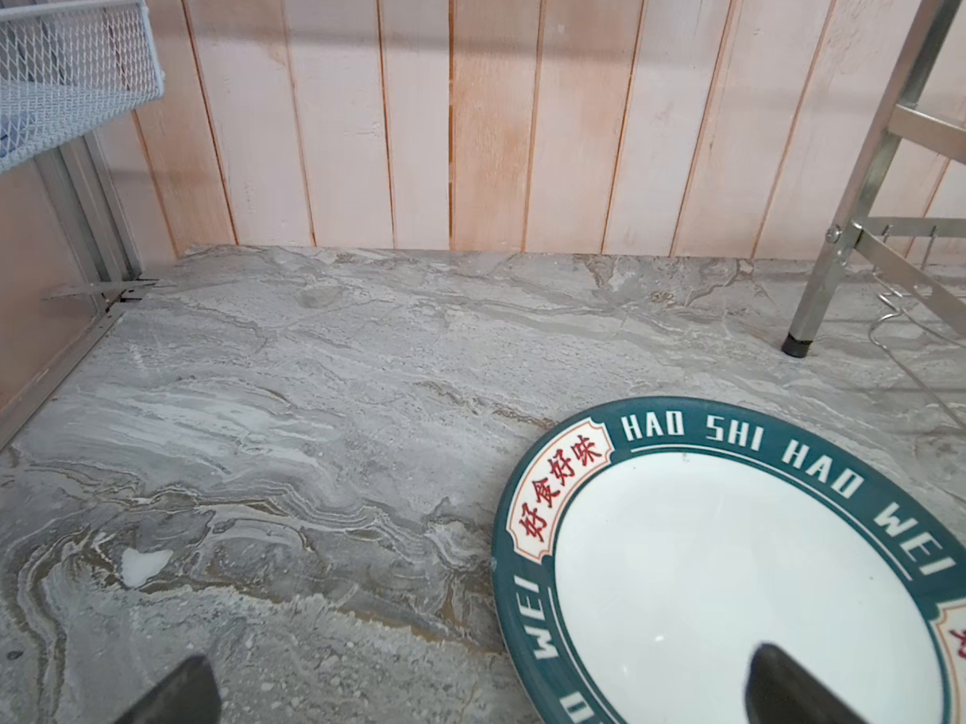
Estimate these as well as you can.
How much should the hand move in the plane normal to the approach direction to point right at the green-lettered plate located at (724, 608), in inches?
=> You'd move 3.9 inches right and 3.6 inches down.
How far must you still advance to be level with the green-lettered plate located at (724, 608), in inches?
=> 3.6 inches in the pointing direction.
